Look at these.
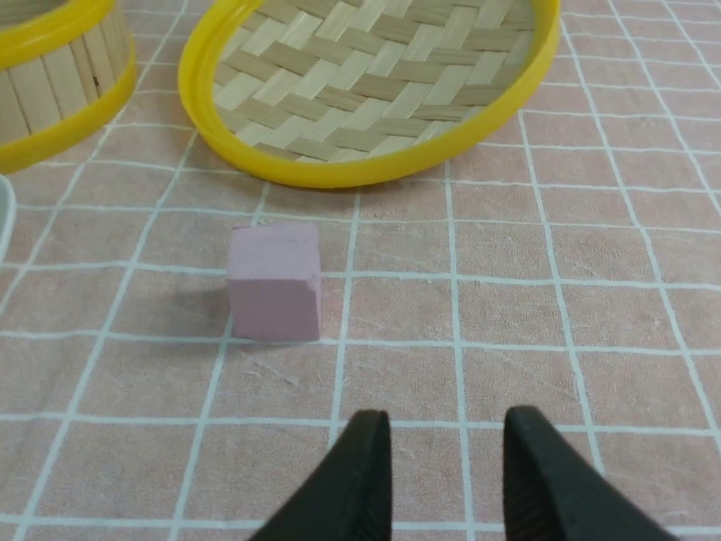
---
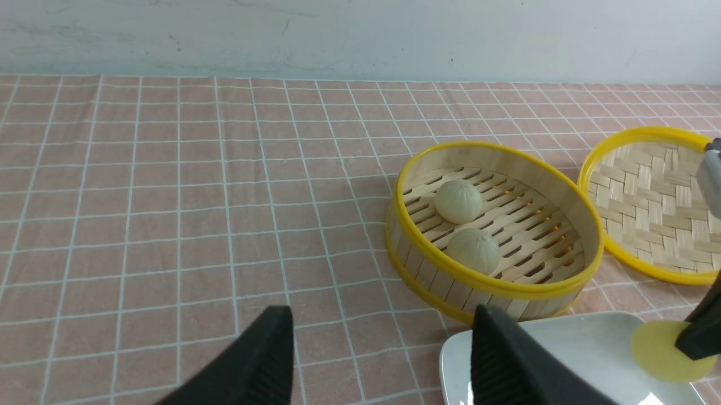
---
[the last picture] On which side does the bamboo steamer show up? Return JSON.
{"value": "right"}
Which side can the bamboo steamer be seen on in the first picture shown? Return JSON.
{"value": "left"}
